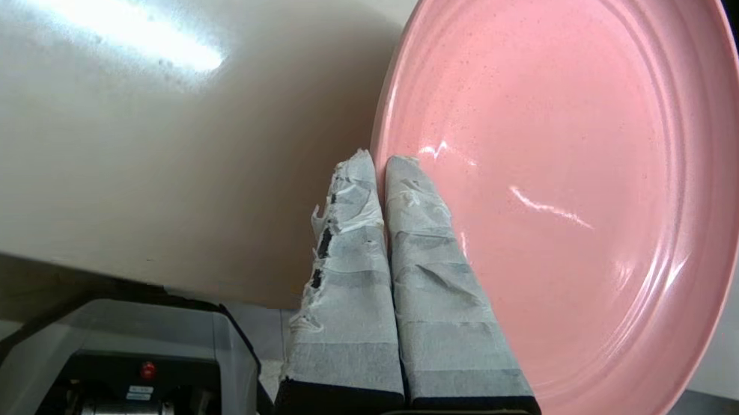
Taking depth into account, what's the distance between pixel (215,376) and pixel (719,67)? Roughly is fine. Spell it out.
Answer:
Nine hundred nine millimetres.
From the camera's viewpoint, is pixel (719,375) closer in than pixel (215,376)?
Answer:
Yes.
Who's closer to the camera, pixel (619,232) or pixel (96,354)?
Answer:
Pixel (619,232).
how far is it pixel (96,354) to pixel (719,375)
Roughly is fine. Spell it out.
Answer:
Eight hundred seventy-nine millimetres.
